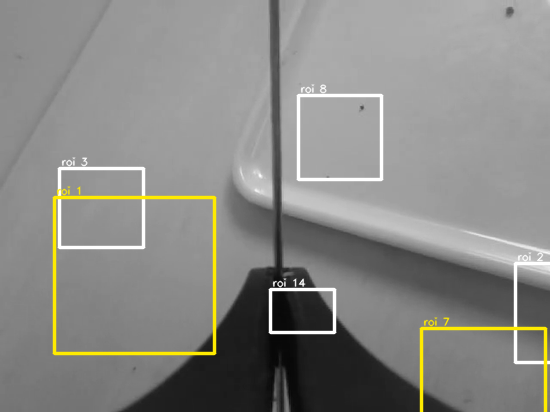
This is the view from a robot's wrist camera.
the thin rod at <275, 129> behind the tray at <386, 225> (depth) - 2.1 inches
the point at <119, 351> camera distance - 9.9 inches
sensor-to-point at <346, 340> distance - 3.1 inches
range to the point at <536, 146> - 7.7 inches
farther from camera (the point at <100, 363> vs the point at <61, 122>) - the point at <61, 122>
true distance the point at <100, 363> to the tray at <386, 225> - 7.4 inches
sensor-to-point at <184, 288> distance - 9.8 inches
